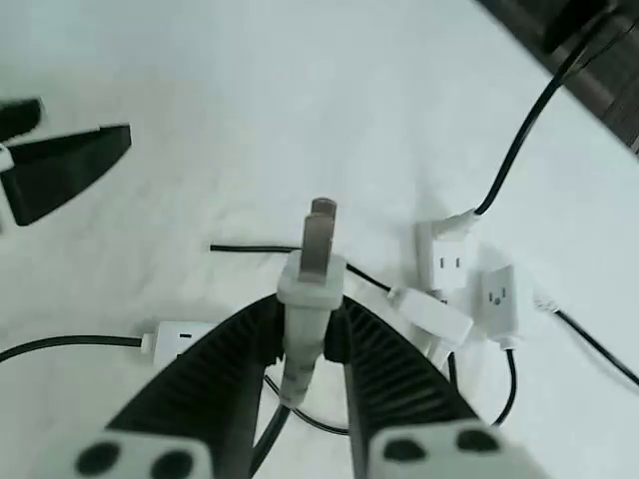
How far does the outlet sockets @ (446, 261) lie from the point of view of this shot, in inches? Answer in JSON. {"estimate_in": 12.4}
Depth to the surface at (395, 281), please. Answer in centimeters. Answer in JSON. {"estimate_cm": 32.6}
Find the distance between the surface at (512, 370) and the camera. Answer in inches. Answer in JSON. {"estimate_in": 12.8}
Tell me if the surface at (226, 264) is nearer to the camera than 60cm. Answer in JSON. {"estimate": true}
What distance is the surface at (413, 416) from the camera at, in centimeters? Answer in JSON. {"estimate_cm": 8.7}
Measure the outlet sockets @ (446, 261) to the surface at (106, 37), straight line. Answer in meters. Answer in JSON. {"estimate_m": 0.288}
